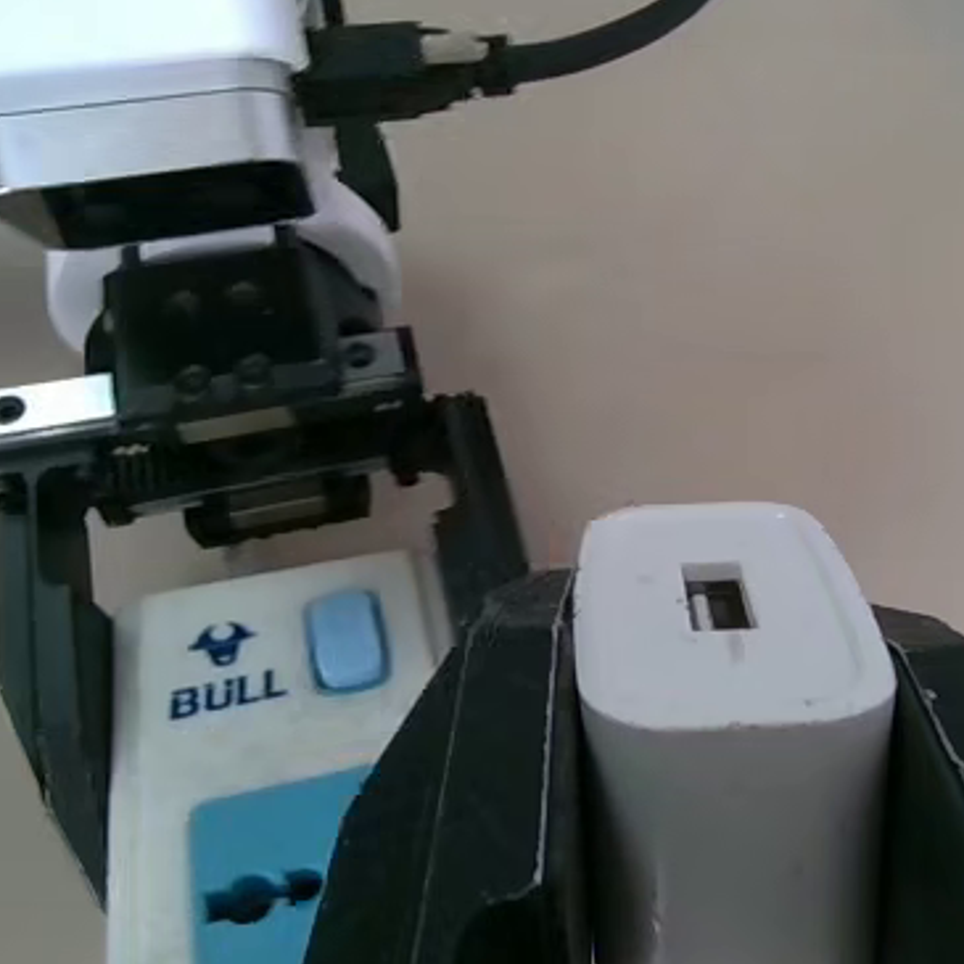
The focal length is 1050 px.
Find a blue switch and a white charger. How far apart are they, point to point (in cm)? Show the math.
Blue switch: pixel (344, 624), depth ≈ 18.3 cm
White charger: pixel (730, 651), depth ≈ 7.6 cm
Difference in the image plane ≈ 5.7 cm
Depth difference = 18.3 - 7.6 = 10.7 cm
Straight-line distance = √(difference in the image plane² + depth difference²) = √(5.7² + 10.7²) = 12.1 cm
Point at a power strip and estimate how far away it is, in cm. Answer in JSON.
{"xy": [260, 693], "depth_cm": 17.5}
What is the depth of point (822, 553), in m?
0.09
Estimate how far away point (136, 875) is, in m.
0.15
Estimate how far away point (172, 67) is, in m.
0.13
